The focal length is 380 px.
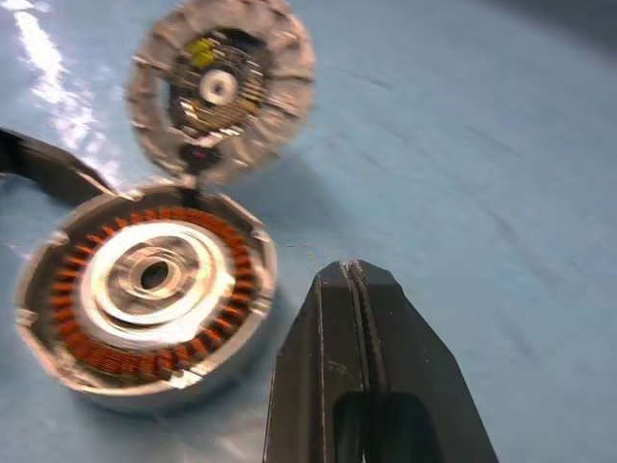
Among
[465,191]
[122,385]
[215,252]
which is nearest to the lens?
[122,385]

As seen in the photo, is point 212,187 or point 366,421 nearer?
point 366,421

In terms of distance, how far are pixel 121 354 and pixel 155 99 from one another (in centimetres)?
11.3

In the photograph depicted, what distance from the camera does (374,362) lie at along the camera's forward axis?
2.48 inches

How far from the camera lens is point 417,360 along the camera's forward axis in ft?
0.211

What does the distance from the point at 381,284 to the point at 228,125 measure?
0.122m

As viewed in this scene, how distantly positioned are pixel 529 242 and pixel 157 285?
0.190m

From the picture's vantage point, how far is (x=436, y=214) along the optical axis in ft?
0.714

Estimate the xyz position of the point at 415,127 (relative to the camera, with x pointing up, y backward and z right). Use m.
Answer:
(0.071, -0.261, 0.072)

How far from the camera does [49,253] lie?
0.148m

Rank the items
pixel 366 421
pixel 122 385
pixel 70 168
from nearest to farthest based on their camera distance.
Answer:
pixel 366 421
pixel 122 385
pixel 70 168

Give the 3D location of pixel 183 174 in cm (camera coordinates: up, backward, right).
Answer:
(2.5, -17.1, -5.6)

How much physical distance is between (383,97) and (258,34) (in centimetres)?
13.4

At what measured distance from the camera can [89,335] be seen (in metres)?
0.133

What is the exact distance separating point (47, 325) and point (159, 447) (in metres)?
0.059

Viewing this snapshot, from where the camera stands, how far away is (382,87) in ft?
0.939

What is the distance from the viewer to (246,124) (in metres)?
0.174

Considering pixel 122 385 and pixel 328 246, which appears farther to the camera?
pixel 328 246

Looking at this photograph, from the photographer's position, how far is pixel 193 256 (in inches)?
5.99

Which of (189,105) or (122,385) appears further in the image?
(189,105)

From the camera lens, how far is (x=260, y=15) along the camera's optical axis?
168 mm

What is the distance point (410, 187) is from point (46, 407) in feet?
0.672

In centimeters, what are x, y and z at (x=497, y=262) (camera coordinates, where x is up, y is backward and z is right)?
(-1.6, -20.0, 9.8)
